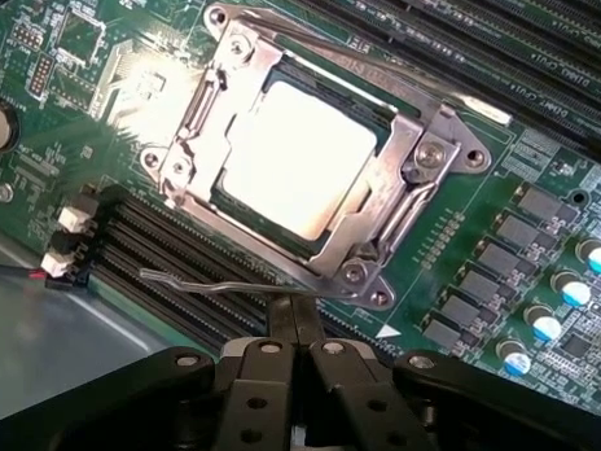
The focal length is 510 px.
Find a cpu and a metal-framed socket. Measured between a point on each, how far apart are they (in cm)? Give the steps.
Cpu: at (301, 160), depth ≈ 16.5 cm
Metal-framed socket: at (428, 152), depth ≈ 15.5 cm
Gap across the image ≈ 3.8 cm
Depth gap = 16.5 − 15.5 = 1.0 cm
Total distance = √(gap across the image² + depth gap²) = √(3.8² + 1.0²) = 3.9 cm
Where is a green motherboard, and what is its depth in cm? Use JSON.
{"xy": [562, 236], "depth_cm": 15.5}
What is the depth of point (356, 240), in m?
0.17
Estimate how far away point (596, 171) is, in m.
0.15
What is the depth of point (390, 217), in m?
0.16
